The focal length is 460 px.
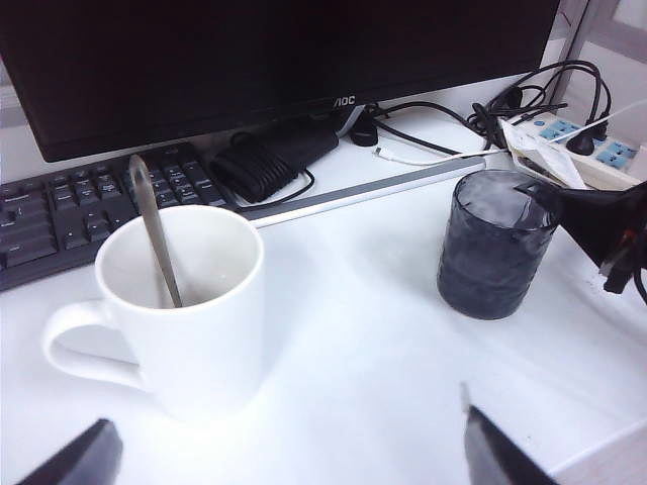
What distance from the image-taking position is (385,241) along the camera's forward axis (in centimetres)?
44.6

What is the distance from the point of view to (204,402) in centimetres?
27.9

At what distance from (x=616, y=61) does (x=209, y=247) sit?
0.700 meters

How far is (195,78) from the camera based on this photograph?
381mm

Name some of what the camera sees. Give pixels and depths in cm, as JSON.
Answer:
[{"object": "spoon", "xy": [154, 228], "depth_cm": 26.3}]

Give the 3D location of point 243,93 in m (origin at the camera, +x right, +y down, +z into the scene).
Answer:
(-0.079, -0.134, 0.408)

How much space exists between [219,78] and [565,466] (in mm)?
386

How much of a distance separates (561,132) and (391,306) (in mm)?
459

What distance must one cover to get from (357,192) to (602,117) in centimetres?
40.9

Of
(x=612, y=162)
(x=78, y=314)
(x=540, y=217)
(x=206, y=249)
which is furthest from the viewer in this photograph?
(x=612, y=162)

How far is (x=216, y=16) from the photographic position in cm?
35.8

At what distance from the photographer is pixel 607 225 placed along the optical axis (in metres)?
0.346

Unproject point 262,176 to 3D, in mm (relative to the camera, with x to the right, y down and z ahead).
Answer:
(-72, -69, 471)

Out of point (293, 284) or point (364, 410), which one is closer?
point (364, 410)

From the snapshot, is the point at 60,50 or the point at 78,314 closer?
the point at 78,314

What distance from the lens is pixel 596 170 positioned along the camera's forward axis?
0.621 m

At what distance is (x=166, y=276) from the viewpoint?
0.920 feet

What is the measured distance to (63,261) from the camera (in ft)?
1.227
